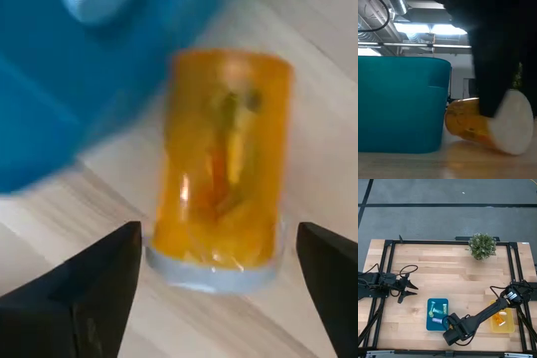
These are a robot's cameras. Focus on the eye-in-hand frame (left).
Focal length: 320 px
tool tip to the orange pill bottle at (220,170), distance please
Approx. 2.8 cm
